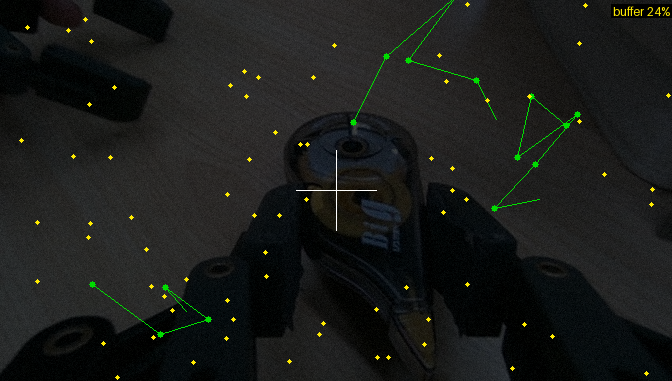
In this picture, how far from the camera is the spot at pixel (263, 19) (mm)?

225

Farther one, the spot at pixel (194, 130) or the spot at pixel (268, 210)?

spot at pixel (194, 130)

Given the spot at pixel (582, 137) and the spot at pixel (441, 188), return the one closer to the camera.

spot at pixel (441, 188)

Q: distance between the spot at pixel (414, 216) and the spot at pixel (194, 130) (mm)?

125

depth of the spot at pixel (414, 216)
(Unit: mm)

90

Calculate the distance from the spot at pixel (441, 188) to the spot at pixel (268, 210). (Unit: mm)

46

